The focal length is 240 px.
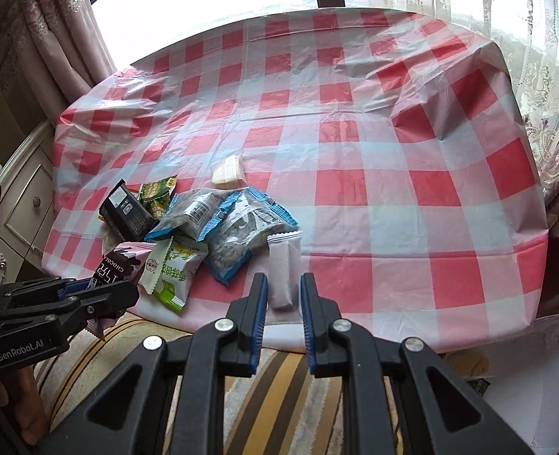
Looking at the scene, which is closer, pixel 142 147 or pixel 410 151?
pixel 410 151

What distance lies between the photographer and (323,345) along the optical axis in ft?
0.241

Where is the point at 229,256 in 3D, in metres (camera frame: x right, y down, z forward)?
(-0.045, 0.026, 0.211)

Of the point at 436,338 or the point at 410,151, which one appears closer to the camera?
the point at 436,338

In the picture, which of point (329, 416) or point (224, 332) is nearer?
point (224, 332)

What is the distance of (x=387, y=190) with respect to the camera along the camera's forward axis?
0.237 metres

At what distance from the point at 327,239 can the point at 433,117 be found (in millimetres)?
228

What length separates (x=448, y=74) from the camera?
204 mm

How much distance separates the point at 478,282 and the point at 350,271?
0.128m

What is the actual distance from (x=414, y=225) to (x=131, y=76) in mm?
756

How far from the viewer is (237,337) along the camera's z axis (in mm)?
77

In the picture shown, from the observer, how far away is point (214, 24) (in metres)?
0.440

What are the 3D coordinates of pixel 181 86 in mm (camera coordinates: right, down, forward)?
(-247, -346, 481)

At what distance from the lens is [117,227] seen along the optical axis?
9.91 inches

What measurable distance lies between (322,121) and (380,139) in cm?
9.4

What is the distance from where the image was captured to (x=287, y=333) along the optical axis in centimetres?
17.6

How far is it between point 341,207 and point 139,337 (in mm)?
227

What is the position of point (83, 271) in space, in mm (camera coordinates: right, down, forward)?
(-298, 70, 267)

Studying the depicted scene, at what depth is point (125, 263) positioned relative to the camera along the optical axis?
138 mm

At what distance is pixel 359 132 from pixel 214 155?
0.214 meters

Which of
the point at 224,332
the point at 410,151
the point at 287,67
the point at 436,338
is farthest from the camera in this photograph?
the point at 287,67

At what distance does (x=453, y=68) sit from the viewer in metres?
0.194

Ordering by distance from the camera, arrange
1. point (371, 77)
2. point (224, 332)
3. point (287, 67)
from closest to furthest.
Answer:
point (224, 332) < point (371, 77) < point (287, 67)
